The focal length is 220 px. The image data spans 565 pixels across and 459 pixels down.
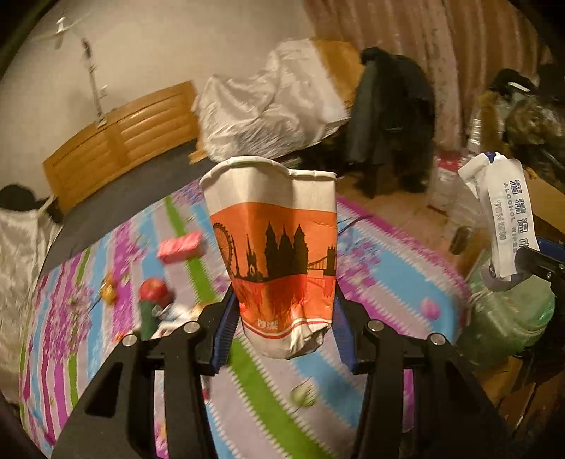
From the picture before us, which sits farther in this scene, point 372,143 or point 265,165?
point 372,143

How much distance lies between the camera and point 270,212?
0.09m

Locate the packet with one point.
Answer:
(501, 212)

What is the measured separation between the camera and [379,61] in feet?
2.59

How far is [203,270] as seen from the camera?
482mm

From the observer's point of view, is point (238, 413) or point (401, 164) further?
point (401, 164)

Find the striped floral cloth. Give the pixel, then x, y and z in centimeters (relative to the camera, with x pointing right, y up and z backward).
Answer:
[381,254], at (20.2, -4.3, -41.5)

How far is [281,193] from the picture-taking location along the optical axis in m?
0.09

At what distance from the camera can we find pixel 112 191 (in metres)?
1.13

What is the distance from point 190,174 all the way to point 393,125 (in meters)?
1.14

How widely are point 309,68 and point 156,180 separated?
1311mm

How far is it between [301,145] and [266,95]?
46.6 centimetres

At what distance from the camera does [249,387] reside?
0.871ft

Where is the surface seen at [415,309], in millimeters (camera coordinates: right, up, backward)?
(227, -131, -307)

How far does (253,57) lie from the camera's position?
1.48 metres

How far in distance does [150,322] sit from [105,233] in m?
0.69

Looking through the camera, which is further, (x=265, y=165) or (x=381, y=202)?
(x=381, y=202)

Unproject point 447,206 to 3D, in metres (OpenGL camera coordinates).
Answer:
(1.120, 0.186, -1.173)

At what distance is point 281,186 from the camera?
93 millimetres
